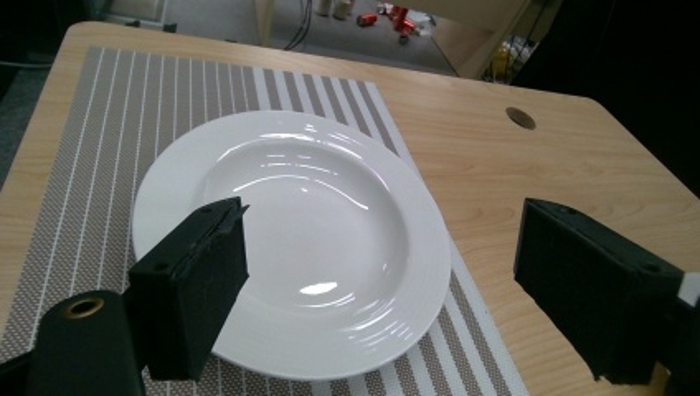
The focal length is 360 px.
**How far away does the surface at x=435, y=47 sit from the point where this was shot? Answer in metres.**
Looks like 2.322 m.

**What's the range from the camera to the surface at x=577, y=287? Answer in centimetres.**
7.4 cm from the camera.

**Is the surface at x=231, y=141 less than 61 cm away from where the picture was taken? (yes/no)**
yes

